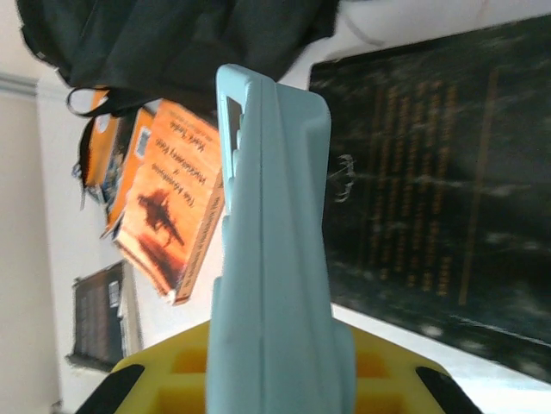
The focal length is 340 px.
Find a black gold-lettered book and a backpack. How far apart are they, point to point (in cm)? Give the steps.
Black gold-lettered book: at (436, 216), depth ≈ 16.0 cm
Backpack: at (144, 51), depth ≈ 20.7 cm
Gap in the image plane ≈ 18.7 cm
Depth gap = 20.7 - 16.0 = 4.7 cm
Straight-line distance = √(gap in the image plane² + depth gap²) = √(18.7² + 4.7²) = 19.3 cm
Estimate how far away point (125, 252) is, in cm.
36.2
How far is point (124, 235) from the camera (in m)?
0.365
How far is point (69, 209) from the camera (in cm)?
60.7
